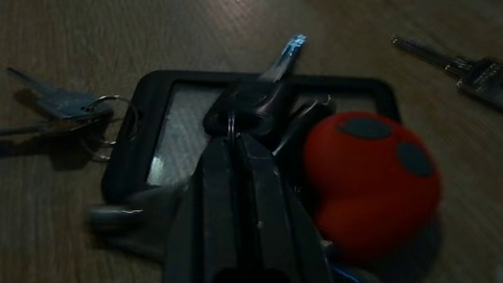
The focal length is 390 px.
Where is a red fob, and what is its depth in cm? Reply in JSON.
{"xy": [373, 173], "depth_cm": 10.9}
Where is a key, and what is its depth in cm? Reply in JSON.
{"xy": [485, 78], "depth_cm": 17.0}
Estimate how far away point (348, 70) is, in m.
0.183
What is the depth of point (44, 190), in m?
0.148
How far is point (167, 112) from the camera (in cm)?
17.0
